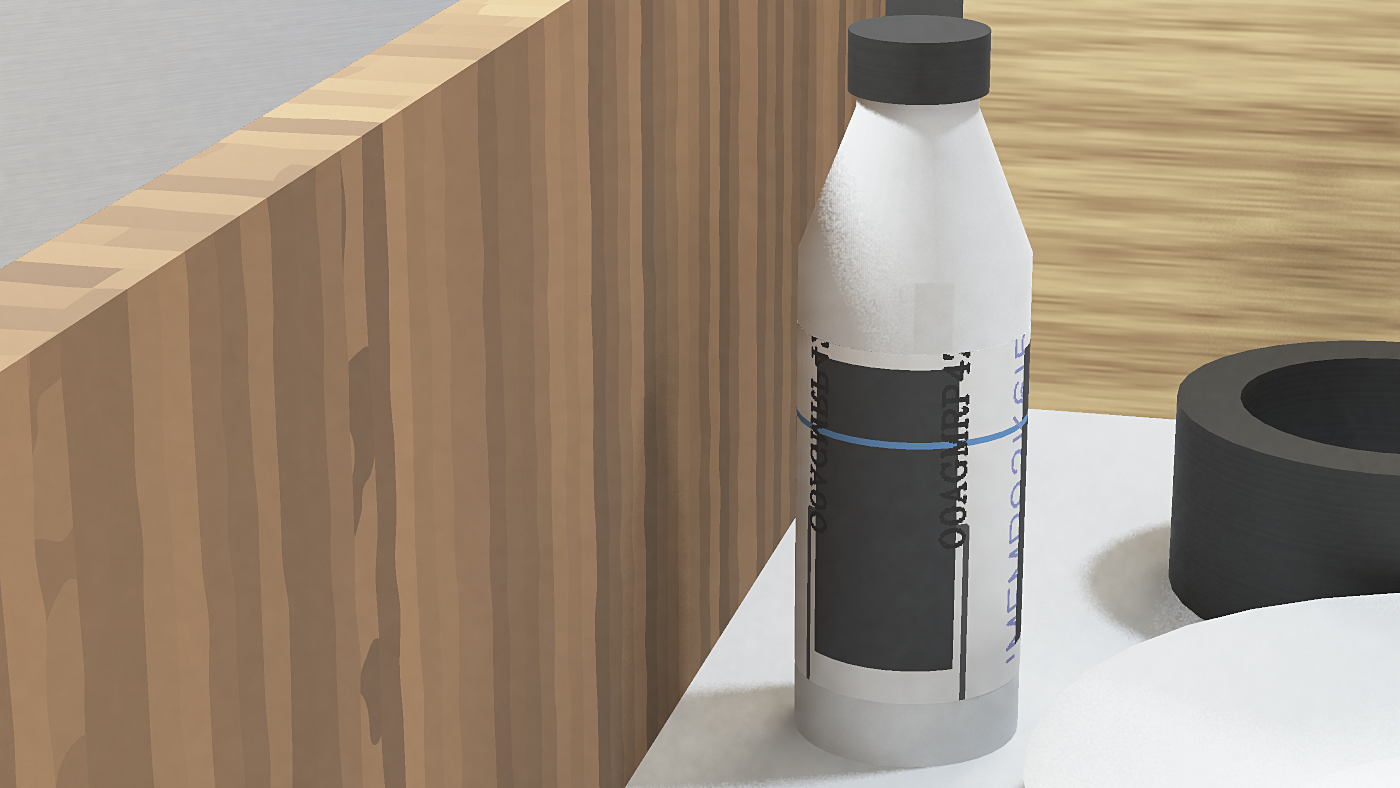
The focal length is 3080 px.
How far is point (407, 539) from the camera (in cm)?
50.8
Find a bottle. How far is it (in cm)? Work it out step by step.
Pixel: (912, 413)
Edge pixels: (907, 766), (919, 15)
Span in the image = sqrt((919 - 907)**2 + (766 - 15)**2) = 751 px
Actual span ~ 16.2 cm
Depth = focal length * actual span / span in the image = 3080 * 16.2 / 751 = 66.4 cm
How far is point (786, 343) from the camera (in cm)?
79.3
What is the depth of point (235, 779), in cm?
44.1
